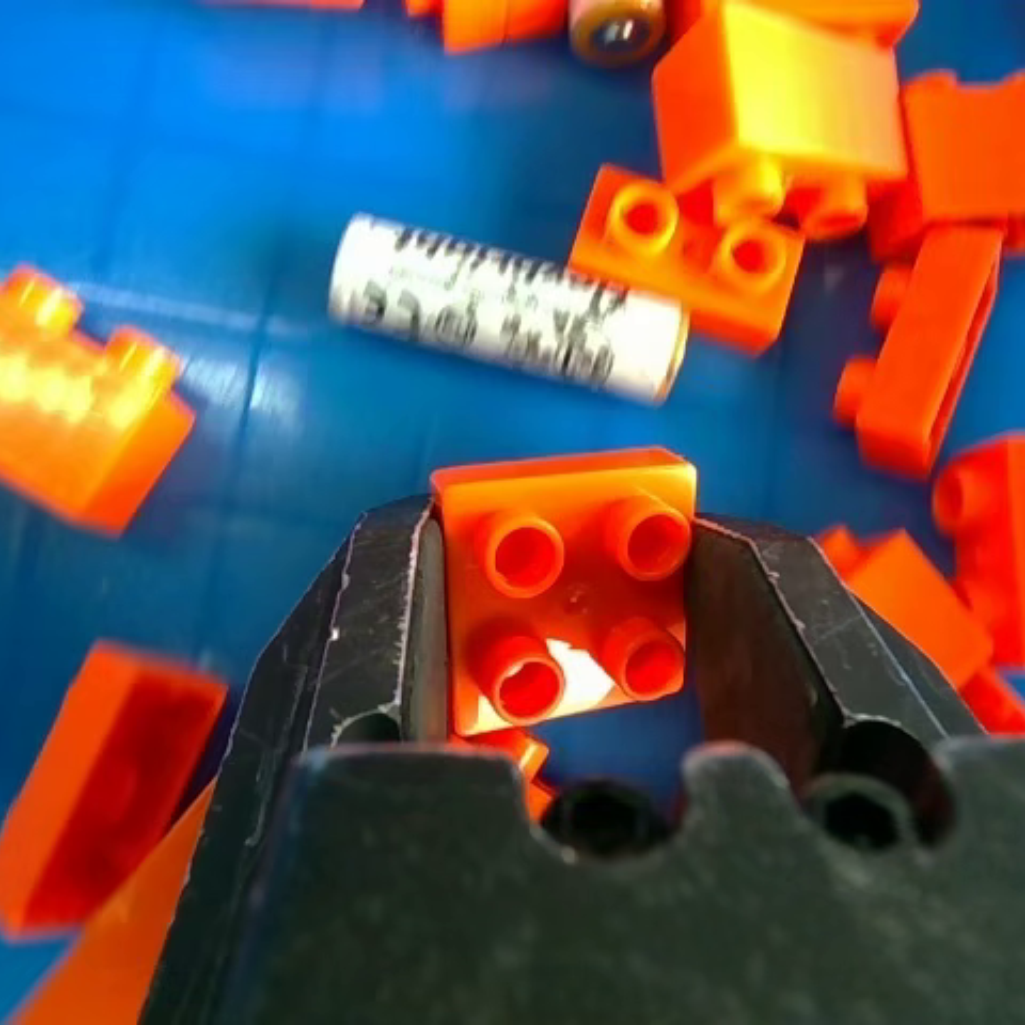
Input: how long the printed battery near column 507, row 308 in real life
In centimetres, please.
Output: 4.6 centimetres.
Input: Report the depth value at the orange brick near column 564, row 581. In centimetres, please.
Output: 10.5 centimetres.
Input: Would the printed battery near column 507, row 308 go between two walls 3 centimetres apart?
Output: Yes.
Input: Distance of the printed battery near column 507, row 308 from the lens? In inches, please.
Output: 4.2 inches.
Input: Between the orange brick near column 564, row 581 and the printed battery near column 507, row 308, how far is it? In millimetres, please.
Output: 35 millimetres.
